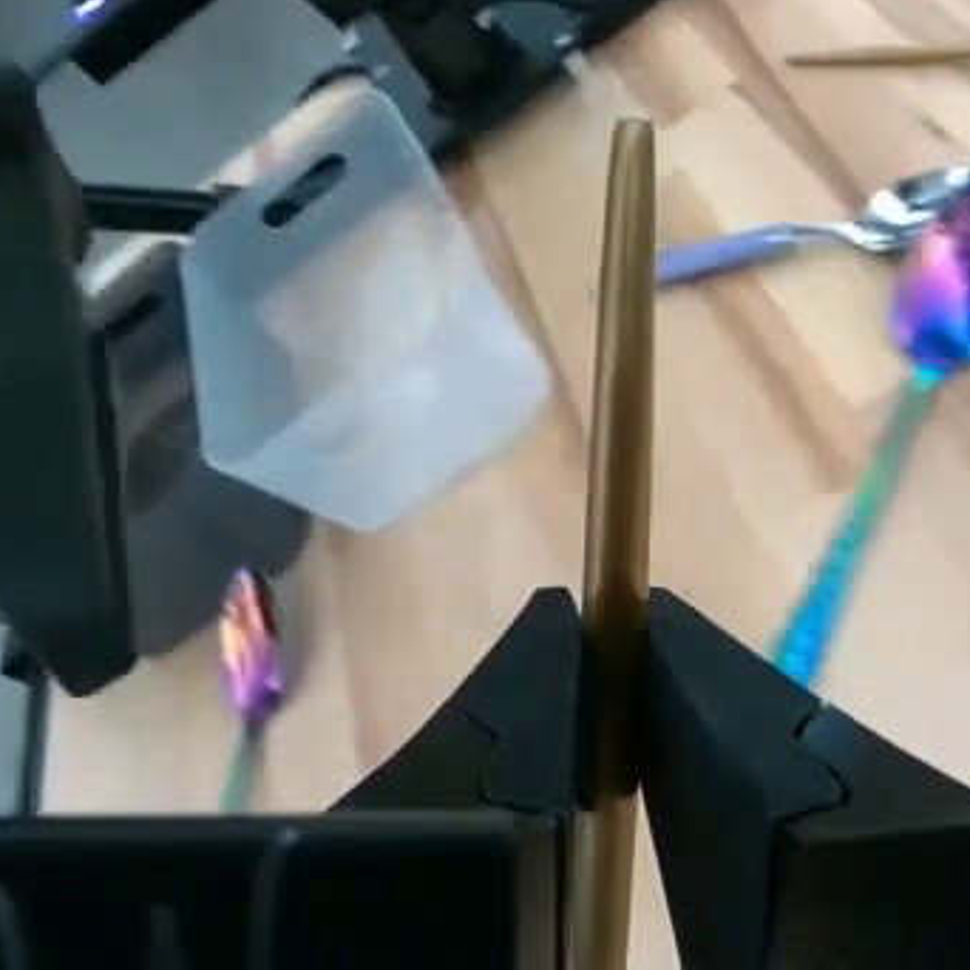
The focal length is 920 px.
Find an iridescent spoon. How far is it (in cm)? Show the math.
Pixel: (248, 616)
Endpoints: (248, 571), (254, 769)
Apparent span = √((254 − 248)² + (769 − 571)²) = 198 px
Actual span ≈ 8.6 cm
Distance = focal length × actual span ÷ apparent span = 920 × 8.6 ÷ 198 = 40.0 cm
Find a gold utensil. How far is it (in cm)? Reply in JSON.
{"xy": [614, 503], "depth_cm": 10.2}
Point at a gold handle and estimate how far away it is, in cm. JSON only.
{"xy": [880, 52], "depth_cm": 41.7}
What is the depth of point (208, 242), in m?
0.506
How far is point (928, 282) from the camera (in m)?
0.320
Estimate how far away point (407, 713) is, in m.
0.371
